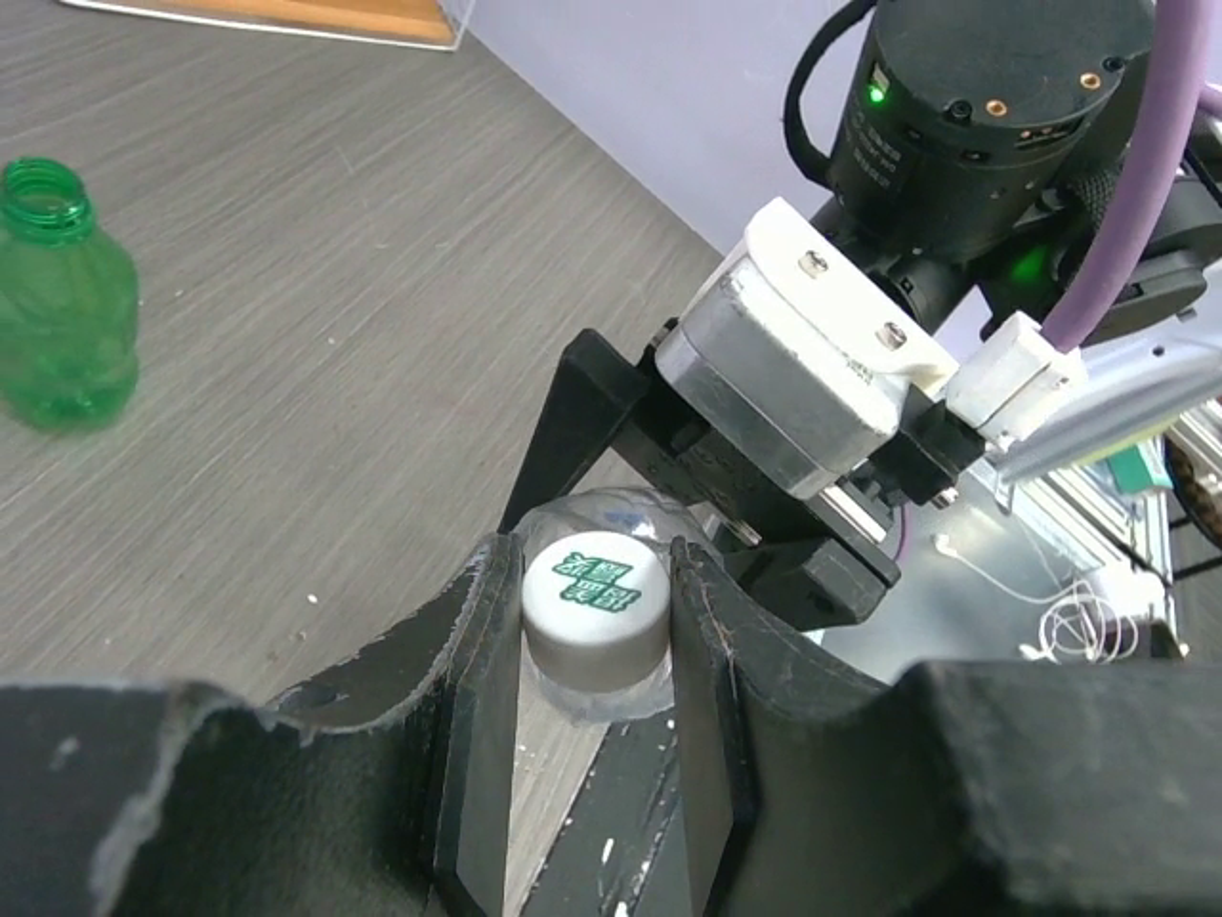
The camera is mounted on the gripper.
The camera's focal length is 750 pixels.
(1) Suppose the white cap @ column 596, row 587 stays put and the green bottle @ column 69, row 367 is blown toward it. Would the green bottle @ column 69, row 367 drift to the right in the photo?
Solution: yes
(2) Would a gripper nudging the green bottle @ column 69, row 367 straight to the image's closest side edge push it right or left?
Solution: left
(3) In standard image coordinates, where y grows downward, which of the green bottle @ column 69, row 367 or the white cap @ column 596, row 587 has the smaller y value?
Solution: the green bottle
